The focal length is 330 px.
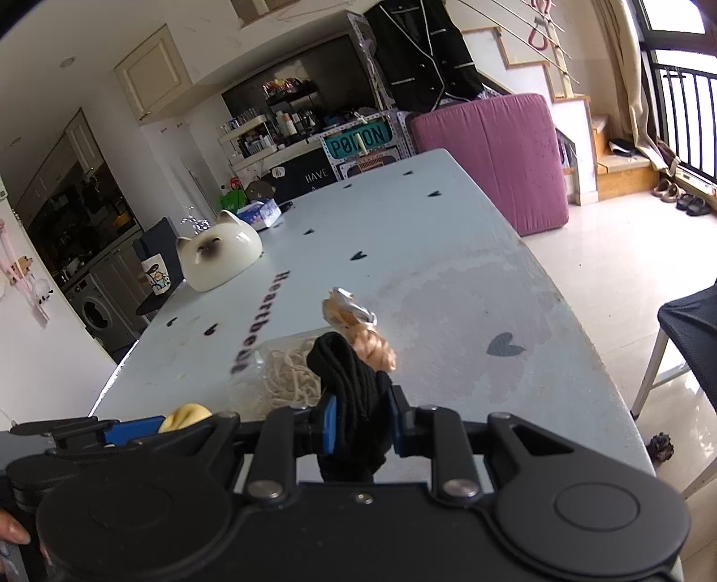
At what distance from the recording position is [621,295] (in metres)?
1.124

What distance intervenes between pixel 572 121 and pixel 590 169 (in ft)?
1.106

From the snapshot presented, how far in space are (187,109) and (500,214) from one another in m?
2.397

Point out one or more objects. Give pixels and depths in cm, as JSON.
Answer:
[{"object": "purple cushion", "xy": [489, 152], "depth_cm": 144.6}, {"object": "black knitted cloth", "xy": [352, 394], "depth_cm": 12.2}]

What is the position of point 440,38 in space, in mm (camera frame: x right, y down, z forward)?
(368, -1345, 1211)

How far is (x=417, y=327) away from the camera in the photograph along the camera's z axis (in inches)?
12.26

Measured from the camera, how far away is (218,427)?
81mm

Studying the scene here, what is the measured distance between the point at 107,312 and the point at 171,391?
292.1 centimetres

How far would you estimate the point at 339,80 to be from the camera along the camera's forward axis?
5.824 ft

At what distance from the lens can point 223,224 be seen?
23.29 inches

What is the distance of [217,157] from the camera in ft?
7.116

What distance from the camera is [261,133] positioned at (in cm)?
177.1

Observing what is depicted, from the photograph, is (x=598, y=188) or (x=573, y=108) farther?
(x=598, y=188)

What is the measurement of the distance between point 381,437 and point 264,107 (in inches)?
85.93

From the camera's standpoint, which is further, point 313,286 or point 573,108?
point 573,108

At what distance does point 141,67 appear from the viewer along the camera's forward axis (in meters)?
1.257

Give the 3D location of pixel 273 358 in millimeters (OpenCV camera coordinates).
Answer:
(-84, 44, 293)

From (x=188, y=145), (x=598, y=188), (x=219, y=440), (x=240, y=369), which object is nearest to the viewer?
(x=219, y=440)
